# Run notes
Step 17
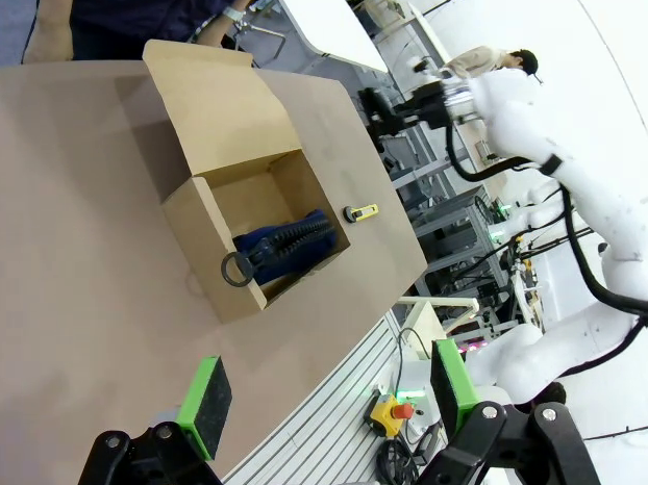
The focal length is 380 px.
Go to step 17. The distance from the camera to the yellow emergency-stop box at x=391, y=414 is 82 cm.
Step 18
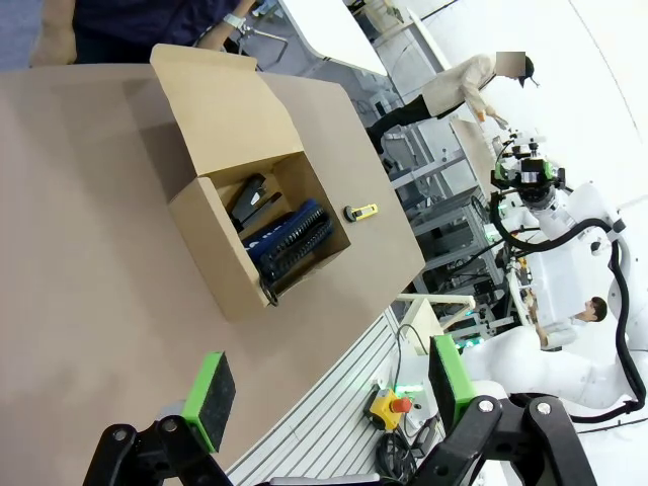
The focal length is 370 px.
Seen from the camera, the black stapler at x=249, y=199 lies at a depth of 56 cm.
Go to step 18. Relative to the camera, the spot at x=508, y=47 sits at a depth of 313 cm.
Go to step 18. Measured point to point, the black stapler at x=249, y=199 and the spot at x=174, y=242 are 15 cm apart.
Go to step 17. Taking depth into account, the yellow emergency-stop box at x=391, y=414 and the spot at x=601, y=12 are 417 cm apart.
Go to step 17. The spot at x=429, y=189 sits 306 cm from the camera.
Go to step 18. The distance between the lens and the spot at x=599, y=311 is 215 cm.
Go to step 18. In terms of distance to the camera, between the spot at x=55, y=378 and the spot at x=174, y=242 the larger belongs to the spot at x=174, y=242.
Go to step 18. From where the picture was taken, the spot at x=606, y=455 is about 184 cm away.
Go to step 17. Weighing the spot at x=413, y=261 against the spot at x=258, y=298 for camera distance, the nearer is the spot at x=258, y=298.
